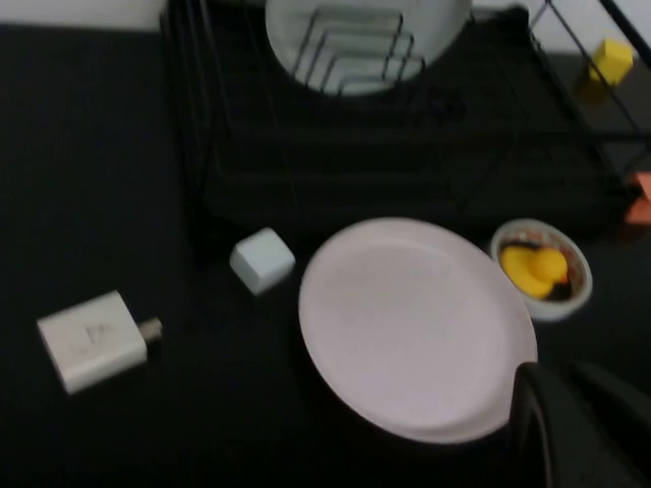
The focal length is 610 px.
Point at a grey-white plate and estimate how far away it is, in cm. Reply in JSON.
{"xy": [367, 41], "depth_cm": 57.6}
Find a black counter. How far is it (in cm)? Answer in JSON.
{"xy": [92, 183], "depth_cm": 49.9}
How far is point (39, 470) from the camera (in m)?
0.364
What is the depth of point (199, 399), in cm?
41.2
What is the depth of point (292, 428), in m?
0.415
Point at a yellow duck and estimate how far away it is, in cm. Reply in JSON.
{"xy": [533, 268], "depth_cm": 51.0}
